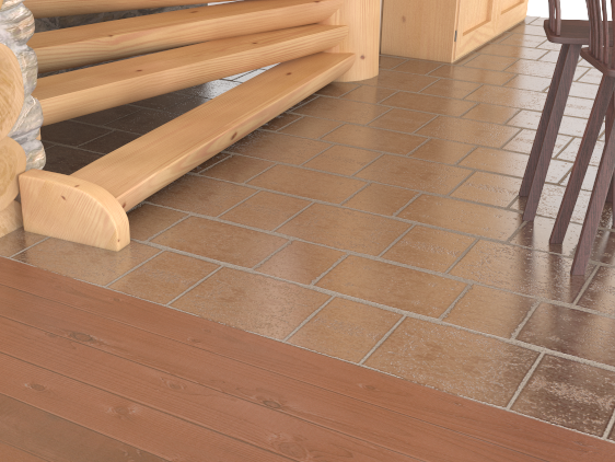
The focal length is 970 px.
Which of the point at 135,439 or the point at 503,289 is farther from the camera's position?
the point at 503,289

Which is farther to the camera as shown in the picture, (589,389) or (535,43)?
(535,43)

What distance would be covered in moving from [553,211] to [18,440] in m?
2.79

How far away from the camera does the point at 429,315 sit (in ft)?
12.1

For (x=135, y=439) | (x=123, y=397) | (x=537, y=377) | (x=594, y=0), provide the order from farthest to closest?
(x=594, y=0) → (x=537, y=377) → (x=123, y=397) → (x=135, y=439)

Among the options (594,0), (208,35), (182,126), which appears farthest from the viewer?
(208,35)

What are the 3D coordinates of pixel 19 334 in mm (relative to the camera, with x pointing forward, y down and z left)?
(3473, 377, 1051)

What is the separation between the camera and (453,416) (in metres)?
3.10

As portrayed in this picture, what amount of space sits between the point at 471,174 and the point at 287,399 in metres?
2.30

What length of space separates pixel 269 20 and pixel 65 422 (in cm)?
374

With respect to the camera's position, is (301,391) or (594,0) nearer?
(301,391)

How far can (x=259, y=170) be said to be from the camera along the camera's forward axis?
509 centimetres

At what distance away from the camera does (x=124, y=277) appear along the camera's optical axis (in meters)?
3.91

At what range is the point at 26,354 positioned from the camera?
132 inches

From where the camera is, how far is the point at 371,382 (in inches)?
128

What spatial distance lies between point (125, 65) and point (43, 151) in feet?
3.35

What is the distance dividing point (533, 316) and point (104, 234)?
1796 mm

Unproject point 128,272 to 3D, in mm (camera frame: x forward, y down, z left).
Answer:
(3959, 169, 738)

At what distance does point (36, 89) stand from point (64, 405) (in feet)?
7.00

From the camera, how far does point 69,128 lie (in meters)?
5.66

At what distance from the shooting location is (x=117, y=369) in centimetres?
328

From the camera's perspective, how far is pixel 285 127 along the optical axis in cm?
576

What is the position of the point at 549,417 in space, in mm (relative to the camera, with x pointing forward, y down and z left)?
(3111, 588, -761)
